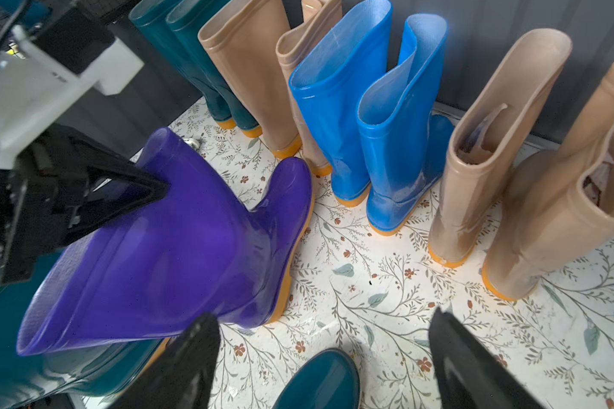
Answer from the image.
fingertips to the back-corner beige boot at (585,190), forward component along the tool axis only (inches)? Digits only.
4.1
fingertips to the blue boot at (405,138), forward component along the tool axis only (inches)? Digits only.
8.0
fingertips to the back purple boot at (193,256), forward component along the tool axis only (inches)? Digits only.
5.8
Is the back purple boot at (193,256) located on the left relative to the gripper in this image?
Yes.
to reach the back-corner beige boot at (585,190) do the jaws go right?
Yes.
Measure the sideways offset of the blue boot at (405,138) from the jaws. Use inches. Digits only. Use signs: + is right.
2.9
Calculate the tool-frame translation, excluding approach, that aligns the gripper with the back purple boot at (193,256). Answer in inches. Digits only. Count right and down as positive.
[-5.1, 4.3]
